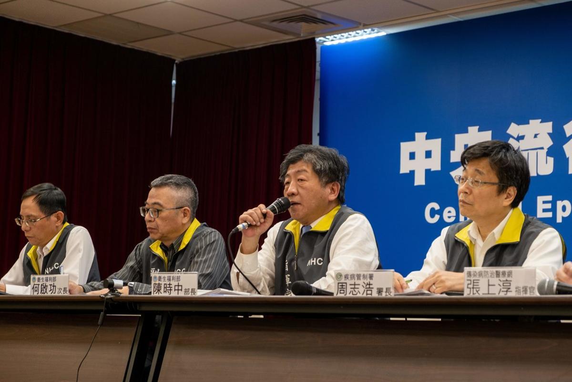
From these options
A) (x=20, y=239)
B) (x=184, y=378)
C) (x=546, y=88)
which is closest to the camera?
(x=184, y=378)

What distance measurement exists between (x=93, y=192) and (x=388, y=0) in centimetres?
249

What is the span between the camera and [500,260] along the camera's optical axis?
234 centimetres

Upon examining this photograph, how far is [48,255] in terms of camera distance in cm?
352

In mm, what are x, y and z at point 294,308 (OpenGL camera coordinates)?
(18, -254, -1765)

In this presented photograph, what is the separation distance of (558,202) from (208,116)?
272 cm

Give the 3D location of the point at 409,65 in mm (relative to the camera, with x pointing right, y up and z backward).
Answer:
(766, 775, -5031)

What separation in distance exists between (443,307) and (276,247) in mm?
1300

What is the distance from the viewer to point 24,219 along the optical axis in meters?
3.55

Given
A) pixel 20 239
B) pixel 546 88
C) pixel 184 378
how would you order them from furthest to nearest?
pixel 20 239 → pixel 546 88 → pixel 184 378

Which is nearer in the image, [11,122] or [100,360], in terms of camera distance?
[100,360]

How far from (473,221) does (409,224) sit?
2.44m

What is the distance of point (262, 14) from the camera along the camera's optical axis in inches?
196

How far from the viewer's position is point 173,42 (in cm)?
570

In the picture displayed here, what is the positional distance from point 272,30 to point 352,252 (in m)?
3.04

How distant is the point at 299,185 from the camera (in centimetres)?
271

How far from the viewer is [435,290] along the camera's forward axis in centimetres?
201

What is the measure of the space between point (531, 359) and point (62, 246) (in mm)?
2445

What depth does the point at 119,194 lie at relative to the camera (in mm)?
5902

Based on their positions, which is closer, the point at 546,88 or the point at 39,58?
the point at 546,88

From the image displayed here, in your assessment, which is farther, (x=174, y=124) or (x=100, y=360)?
(x=174, y=124)

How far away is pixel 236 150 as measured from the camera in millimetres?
5848

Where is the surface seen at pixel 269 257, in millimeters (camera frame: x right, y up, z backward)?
(-58, -232, -2850)
